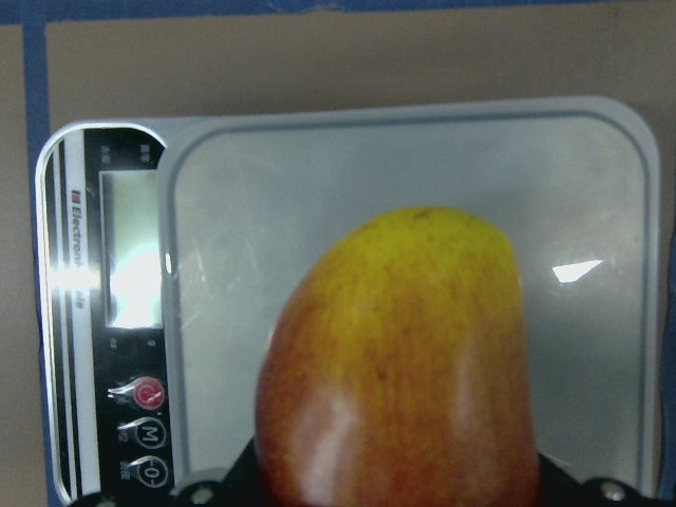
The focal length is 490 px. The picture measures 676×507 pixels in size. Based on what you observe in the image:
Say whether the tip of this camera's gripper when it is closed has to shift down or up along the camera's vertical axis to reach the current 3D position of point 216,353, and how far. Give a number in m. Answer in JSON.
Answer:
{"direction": "up", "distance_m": 0.027}

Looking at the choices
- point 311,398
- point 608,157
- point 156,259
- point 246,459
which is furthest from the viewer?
point 156,259

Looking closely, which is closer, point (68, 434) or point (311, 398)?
point (311, 398)

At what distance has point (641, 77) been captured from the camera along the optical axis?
0.558 feet

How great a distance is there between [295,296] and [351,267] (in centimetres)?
1.6

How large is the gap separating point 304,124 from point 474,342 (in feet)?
0.277

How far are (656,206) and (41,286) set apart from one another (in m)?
0.199

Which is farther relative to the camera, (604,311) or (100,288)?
(100,288)

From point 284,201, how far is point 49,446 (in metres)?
0.152

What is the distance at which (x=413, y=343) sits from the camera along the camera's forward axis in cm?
8.7

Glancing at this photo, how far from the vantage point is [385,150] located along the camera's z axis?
0.468 feet

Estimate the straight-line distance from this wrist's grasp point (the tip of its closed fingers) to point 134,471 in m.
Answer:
0.090

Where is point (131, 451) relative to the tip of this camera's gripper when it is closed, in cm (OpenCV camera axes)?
(-8.7, 1.3, 1.5)

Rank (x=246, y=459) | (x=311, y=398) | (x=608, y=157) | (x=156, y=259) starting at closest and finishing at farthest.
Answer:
(x=311, y=398) < (x=246, y=459) < (x=608, y=157) < (x=156, y=259)

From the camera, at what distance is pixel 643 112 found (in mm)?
171

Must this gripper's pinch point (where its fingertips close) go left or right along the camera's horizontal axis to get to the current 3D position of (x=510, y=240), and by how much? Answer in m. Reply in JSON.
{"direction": "right", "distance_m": 0.036}

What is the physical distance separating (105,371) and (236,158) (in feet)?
0.300

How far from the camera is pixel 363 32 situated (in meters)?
0.178

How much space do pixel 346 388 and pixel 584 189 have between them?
95 mm

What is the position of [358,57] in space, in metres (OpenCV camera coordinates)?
(0.006, -0.072, 0.178)

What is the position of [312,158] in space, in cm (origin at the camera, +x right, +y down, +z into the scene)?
(-0.8, -2.9, 14.5)

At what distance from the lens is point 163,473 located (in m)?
0.174

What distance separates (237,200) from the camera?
0.486 feet

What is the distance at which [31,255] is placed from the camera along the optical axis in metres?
0.196

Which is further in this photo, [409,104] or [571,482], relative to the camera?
[409,104]

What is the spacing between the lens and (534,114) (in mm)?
138

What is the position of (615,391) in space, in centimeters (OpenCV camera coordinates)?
(8.0, 4.0, 14.3)
